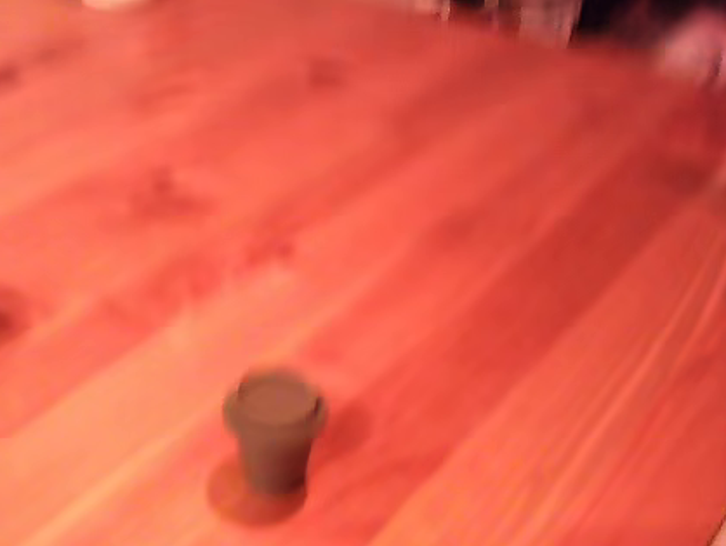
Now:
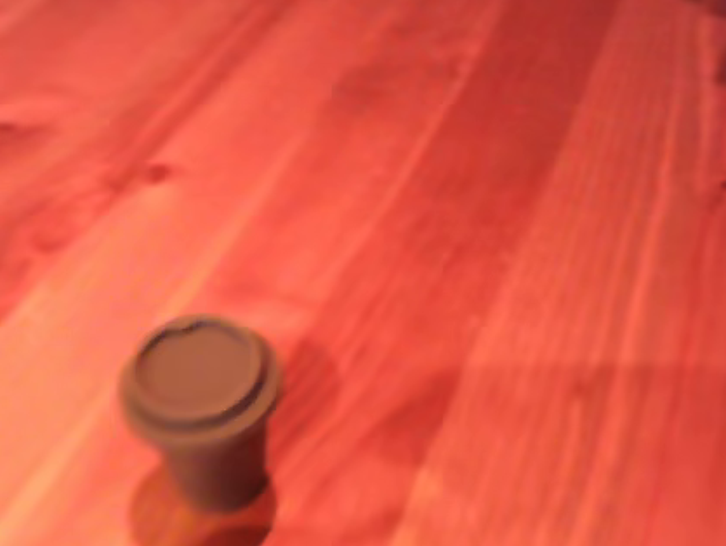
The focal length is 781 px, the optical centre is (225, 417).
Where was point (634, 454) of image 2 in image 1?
[553, 529]
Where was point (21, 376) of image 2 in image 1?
[159, 375]
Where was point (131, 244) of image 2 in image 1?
[255, 302]
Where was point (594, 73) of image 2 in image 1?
[637, 257]
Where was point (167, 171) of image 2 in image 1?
[293, 255]
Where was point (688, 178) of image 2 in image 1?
[673, 353]
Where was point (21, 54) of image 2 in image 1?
[211, 138]
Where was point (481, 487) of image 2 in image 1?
[443, 523]
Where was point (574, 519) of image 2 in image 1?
out of view
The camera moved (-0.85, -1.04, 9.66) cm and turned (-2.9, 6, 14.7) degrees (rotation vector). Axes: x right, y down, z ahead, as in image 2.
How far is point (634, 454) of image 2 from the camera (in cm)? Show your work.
Same point in image 1: (553, 529)
Lens distortion: small
With the camera's turn undone = (553, 529) rotated by (2.9, -6, -14.7) degrees = (472, 413)
Parallax in x = 472 - 634 = -162 px
Pixels from centre = 472 - 225 = 247 px
Depth = (focal length · move right - pixels from centre · move ahead) / parallax = (781 · (-0.85) - 247 · 9.66) / (-162) = (-663.85 - 2386.02) / (-162) = -3049.87 / (-162) = 18.8 cm
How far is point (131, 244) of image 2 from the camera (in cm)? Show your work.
Same point in image 1: (255, 302)
Lens distortion: small
With the camera's turn undone = (255, 302) rotated by (2.9, -6, -14.7) degrees = (138, 268)
Parallax in y = 268 - 244 = 24 px
Pixels from centre = 268 - 417 = -149 px
Depth = (focal length · move down - pixels from centre · move ahead) / parallax = (781 · (-1.04) - (-149) · 9.66) / 24 = (-812.24 - (-1439.34)) / 24 = 627.1 / 24 = 26.1 cm
